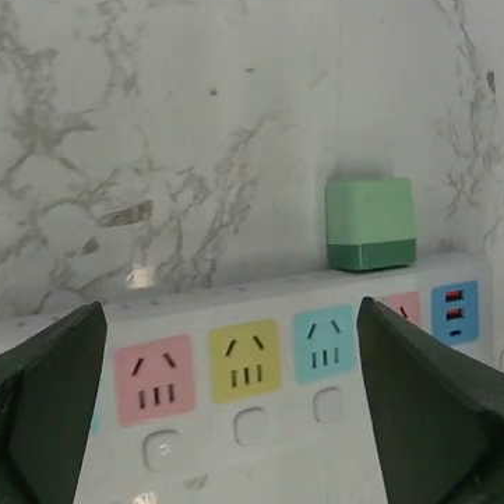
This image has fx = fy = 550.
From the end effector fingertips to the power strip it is 0.10 m.
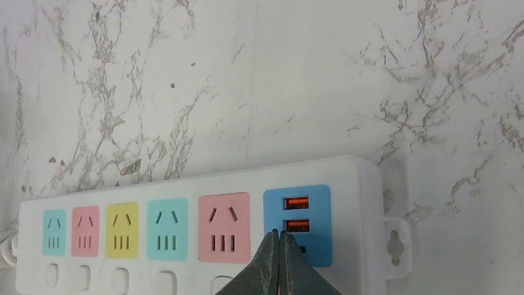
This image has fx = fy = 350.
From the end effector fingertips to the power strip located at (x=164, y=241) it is 0.08 m.
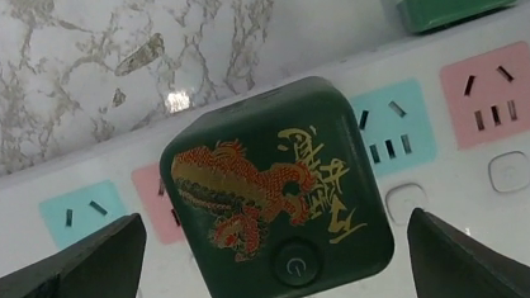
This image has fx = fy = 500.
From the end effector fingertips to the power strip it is 0.10 m.
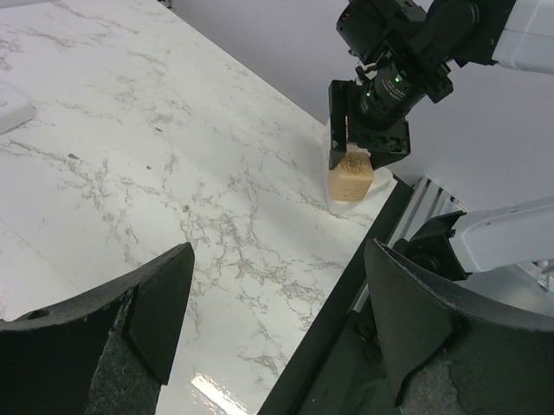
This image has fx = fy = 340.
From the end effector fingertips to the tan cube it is 0.36 m.
